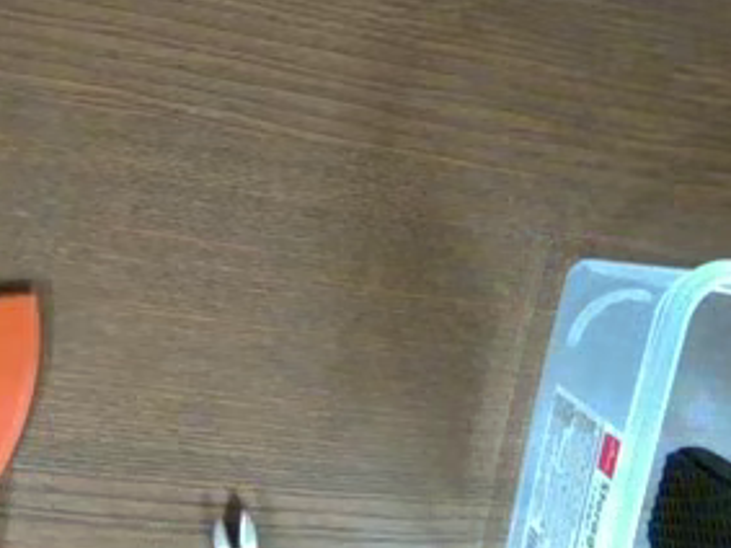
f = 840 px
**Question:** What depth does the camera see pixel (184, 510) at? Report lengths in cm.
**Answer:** Seen from the camera, pixel (184, 510) lies at a depth of 33.5 cm.

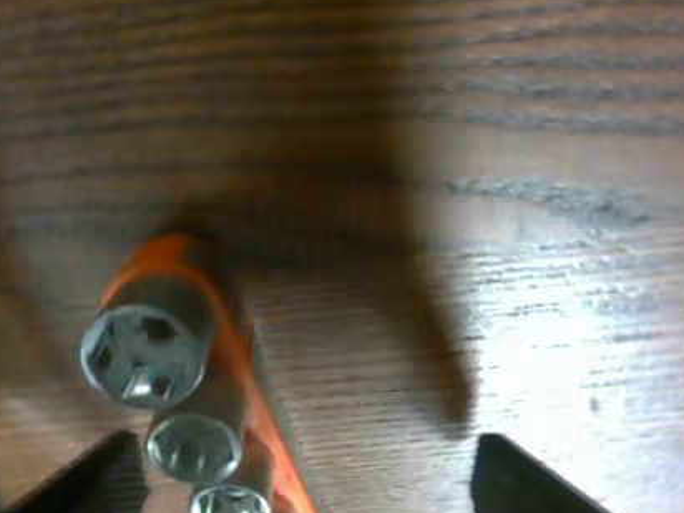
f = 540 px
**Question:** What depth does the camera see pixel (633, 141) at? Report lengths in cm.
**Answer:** Seen from the camera, pixel (633, 141) lies at a depth of 8.3 cm.

